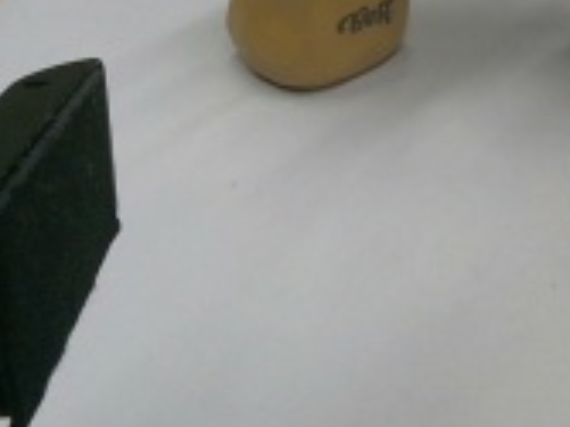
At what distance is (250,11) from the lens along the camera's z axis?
0.315 meters

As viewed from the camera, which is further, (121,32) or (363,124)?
(121,32)

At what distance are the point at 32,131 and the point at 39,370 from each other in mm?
28

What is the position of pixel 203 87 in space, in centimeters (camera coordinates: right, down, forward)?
(-3.8, -5.8, 33.8)

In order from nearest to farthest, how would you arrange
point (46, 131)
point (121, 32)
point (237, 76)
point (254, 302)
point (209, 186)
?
point (46, 131) < point (254, 302) < point (209, 186) < point (237, 76) < point (121, 32)

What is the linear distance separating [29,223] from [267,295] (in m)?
0.169

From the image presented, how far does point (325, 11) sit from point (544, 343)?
155mm

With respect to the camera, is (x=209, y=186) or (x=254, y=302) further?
(x=209, y=186)

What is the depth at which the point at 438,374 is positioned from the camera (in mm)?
223

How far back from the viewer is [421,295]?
0.805 feet

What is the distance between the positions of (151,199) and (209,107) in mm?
61

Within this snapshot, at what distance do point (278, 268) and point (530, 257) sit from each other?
0.283 feet

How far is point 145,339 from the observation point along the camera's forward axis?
0.238 metres

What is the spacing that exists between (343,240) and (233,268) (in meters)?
0.040

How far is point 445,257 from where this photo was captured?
0.256 metres

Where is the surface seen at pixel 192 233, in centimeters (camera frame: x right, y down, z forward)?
(-3.3, 0.7, 27.0)

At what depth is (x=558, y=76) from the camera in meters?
0.330

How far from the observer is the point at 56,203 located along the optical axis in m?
0.091

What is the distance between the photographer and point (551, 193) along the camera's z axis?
27.6 cm

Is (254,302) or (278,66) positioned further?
(278,66)

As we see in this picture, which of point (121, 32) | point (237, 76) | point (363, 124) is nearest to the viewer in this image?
point (363, 124)

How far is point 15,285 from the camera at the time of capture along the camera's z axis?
0.081 meters

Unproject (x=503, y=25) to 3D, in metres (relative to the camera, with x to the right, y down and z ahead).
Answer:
(0.110, -0.094, 0.363)
